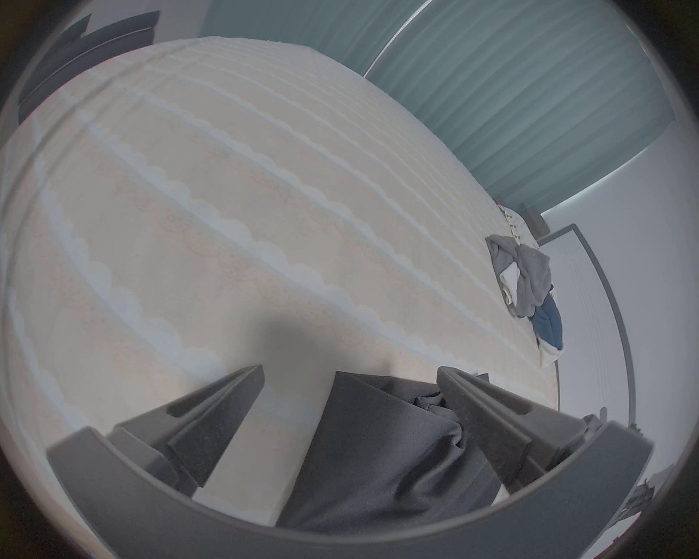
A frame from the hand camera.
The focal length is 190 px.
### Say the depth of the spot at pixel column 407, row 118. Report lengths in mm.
614 mm

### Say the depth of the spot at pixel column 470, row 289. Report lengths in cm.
25.9 cm

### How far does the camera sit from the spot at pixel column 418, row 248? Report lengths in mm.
216 mm

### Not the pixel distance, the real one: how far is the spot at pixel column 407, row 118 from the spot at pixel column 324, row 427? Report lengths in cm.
95.9 cm

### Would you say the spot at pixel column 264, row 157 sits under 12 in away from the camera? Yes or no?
Yes

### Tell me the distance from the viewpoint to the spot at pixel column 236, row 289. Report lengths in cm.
10.1 cm

